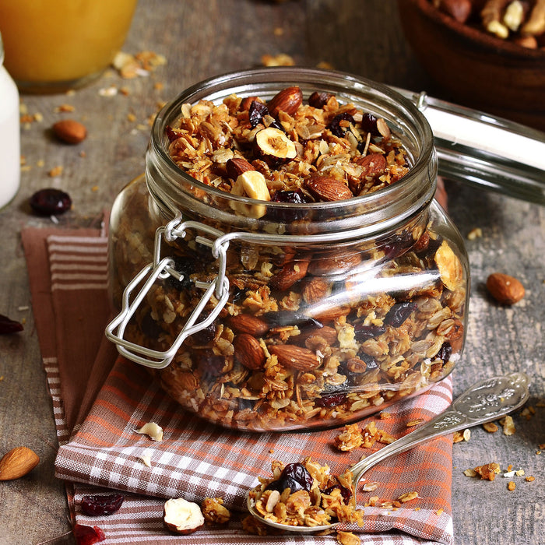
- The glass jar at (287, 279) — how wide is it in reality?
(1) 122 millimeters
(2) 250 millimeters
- (1)
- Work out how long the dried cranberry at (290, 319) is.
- 20 millimeters
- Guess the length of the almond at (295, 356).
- 18 millimeters
